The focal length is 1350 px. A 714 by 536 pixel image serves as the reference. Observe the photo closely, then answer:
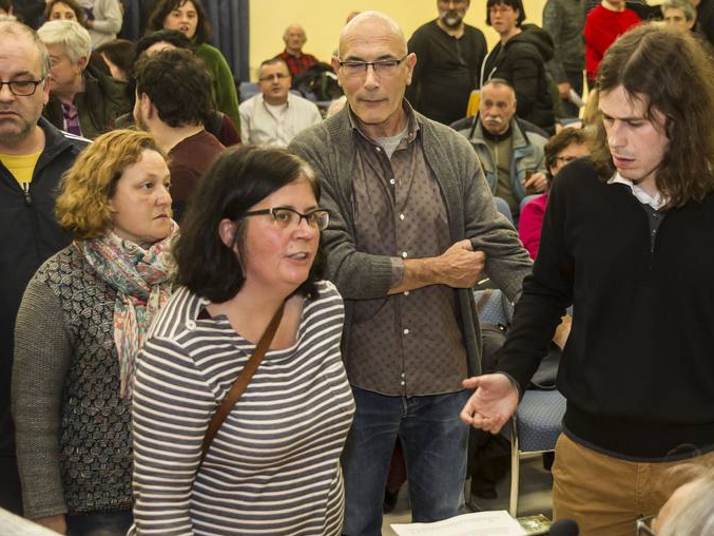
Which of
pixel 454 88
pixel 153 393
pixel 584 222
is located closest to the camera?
pixel 153 393

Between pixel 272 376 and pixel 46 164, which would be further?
pixel 46 164

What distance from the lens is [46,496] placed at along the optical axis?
2743 mm

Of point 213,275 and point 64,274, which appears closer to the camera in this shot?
point 213,275

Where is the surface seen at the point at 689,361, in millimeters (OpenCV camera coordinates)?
(641, 180, 2560)

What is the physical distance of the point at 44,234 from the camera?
307cm

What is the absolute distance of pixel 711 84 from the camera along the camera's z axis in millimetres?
2535

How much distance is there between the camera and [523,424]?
14.0ft

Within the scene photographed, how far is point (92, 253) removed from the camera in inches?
110

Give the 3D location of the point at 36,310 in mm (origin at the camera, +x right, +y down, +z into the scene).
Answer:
(-624, 84, 2719)

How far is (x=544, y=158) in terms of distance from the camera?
6.18m

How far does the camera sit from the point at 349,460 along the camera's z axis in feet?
10.5

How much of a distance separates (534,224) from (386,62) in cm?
201

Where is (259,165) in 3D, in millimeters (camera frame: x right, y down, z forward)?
(-166, -177, 2366)

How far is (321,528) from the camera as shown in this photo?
2433mm

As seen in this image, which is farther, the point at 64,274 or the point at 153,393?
the point at 64,274

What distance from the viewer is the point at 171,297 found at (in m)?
2.44

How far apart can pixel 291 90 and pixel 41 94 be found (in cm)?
741

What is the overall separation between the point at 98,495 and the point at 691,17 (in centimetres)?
706

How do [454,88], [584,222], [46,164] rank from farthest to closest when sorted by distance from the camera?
[454,88] > [46,164] > [584,222]

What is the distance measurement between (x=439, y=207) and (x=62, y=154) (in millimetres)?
879

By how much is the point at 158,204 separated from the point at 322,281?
19.5 inches

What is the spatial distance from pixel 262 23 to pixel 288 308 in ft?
37.3
